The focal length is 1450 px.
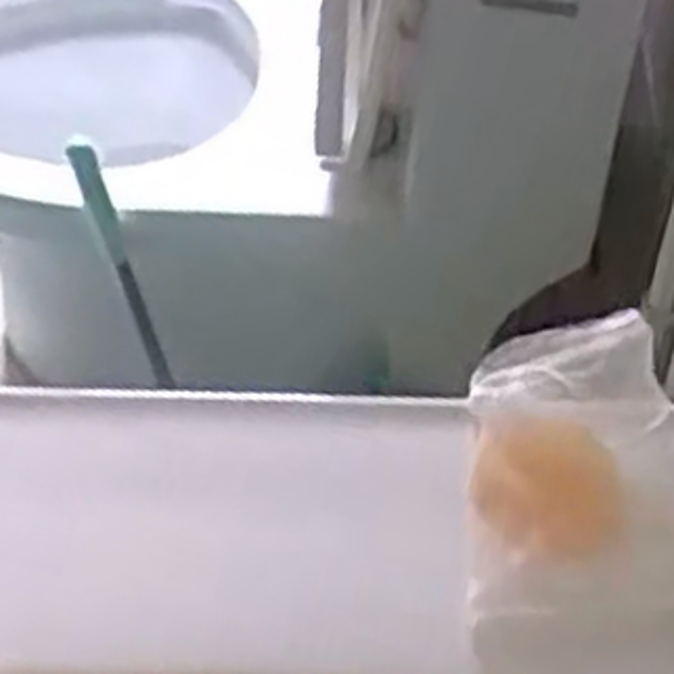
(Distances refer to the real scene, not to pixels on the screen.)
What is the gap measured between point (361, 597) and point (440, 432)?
0.07 meters

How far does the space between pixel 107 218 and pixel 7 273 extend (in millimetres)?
491

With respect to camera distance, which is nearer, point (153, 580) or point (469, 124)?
point (153, 580)

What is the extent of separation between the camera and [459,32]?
1066mm

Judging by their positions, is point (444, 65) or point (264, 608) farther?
point (444, 65)

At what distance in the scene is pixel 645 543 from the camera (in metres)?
0.54

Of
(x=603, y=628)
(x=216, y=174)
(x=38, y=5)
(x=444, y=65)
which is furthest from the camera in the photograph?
(x=38, y=5)

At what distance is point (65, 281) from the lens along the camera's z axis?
1.61 m

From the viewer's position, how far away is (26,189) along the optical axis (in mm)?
1193

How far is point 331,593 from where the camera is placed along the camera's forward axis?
1.803 feet

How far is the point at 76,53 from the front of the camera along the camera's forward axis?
1.41 m

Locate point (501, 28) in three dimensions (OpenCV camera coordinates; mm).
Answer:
(120, -226, 1043)

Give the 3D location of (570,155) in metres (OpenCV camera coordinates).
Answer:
(0.183, -0.142, 1.125)

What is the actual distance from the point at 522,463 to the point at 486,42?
0.57 meters

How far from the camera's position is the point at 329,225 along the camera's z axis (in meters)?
1.21

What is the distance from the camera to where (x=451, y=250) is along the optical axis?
1206 mm

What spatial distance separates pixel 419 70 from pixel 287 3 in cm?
27.5

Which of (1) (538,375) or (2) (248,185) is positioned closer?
(1) (538,375)

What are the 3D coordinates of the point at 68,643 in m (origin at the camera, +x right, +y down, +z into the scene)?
(-0.099, 0.113, 0.549)

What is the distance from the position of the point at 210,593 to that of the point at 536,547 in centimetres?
12.3

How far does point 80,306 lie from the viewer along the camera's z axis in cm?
161.3

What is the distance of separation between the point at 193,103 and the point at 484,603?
925 mm

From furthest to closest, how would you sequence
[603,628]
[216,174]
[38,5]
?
[38,5], [216,174], [603,628]
